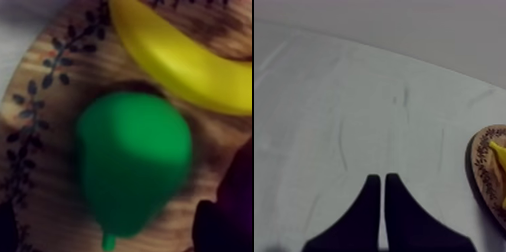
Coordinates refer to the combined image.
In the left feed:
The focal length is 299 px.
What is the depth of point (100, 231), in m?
0.190
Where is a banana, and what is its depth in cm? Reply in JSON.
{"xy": [211, 66], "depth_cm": 14.5}
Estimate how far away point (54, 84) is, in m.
0.165
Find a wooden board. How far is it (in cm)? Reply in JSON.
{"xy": [42, 183], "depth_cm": 17.5}
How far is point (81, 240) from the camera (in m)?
0.188
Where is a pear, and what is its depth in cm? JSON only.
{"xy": [133, 156], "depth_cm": 13.8}
